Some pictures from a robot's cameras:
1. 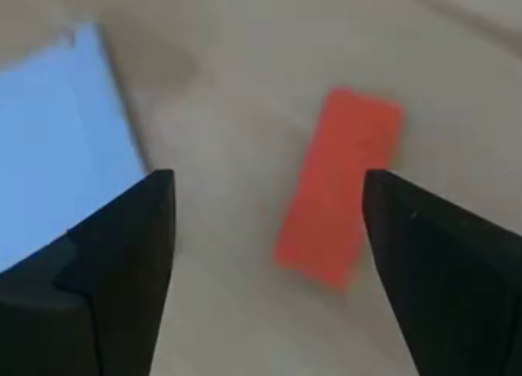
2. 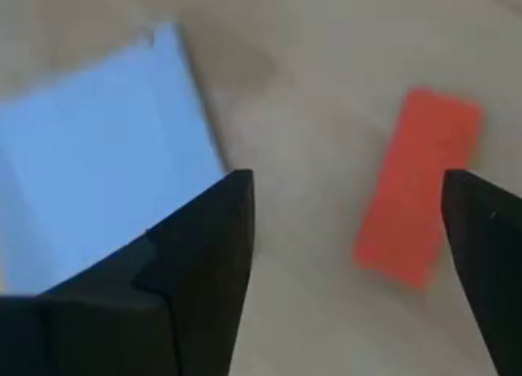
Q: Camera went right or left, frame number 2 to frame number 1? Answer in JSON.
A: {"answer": "right"}
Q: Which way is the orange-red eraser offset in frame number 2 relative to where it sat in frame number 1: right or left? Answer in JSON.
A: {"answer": "right"}
